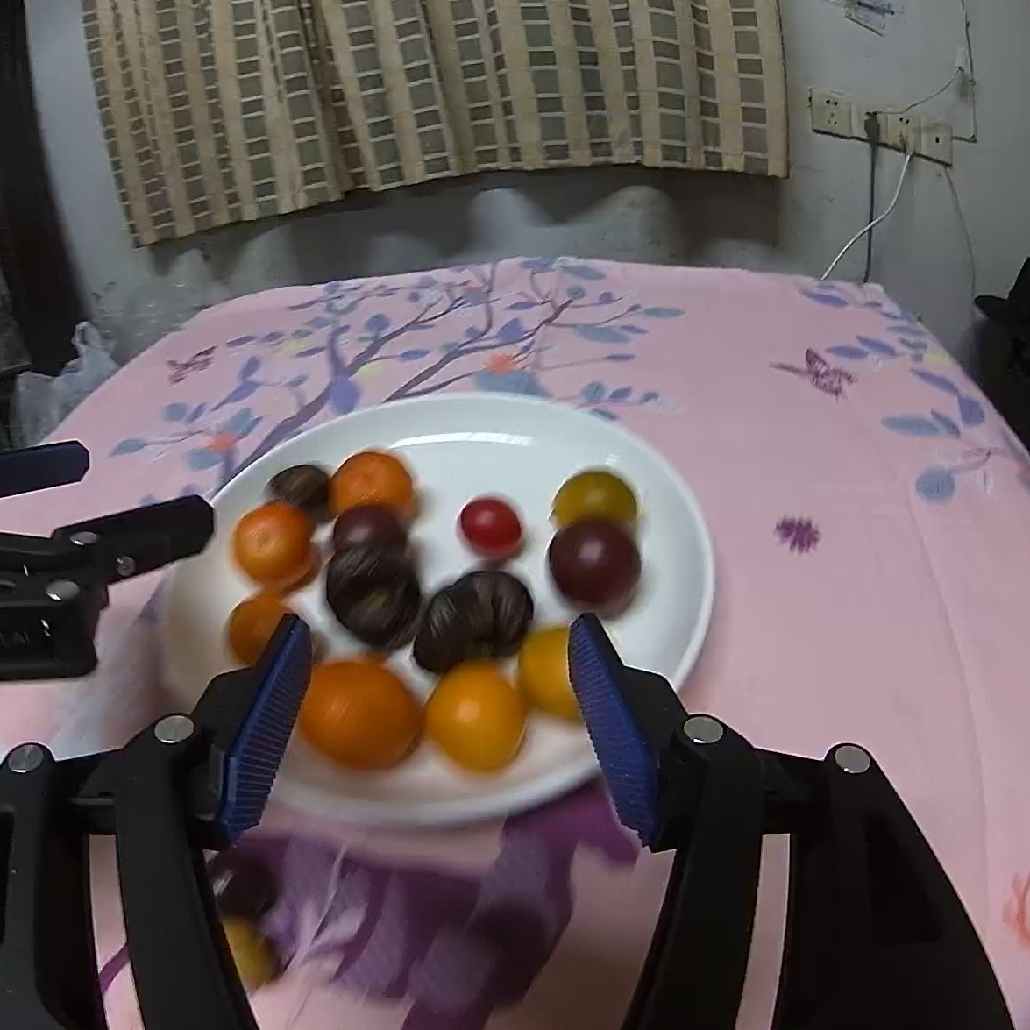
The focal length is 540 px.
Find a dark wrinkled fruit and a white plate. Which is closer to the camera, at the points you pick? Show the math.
Dark wrinkled fruit: pixel (479, 616), depth ≈ 20.2 cm
White plate: pixel (465, 446), depth ≈ 32.3 cm
Comparison: 20.2 < 32.3
Closer: dark wrinkled fruit
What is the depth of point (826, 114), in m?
0.607
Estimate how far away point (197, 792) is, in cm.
6.5
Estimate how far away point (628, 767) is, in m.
0.076
